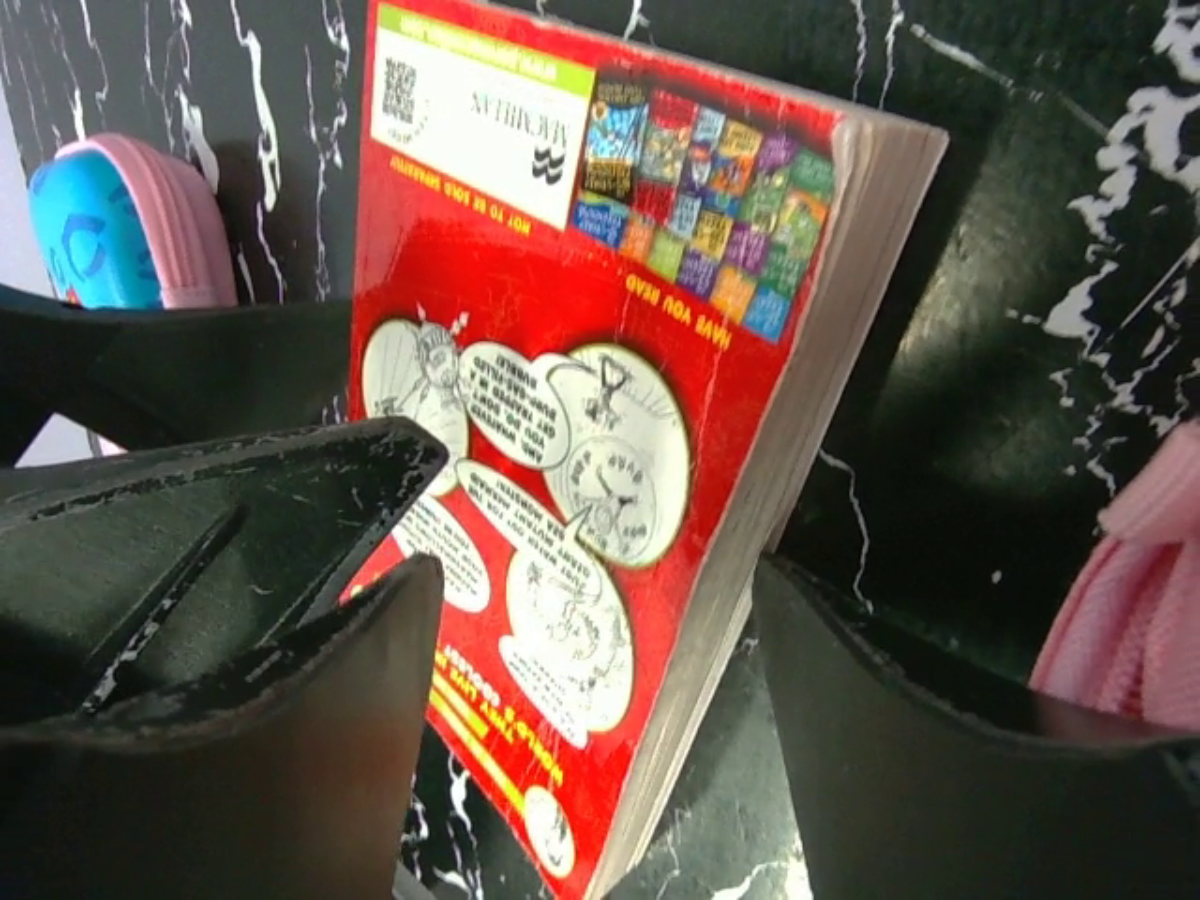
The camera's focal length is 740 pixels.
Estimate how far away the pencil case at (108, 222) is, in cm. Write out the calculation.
Real size ~ 6.7 cm
Edge pixels: (31, 225), (222, 218)
Apparent size = sqrt((222 - 31)**2 + (225 - 218)**2) = 191 px
Depth = focal length * real size / apparent size = 740 * 6.7 / 191 = 26.0 cm
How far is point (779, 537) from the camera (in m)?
0.145
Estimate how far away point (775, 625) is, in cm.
13.1
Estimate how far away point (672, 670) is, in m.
0.149
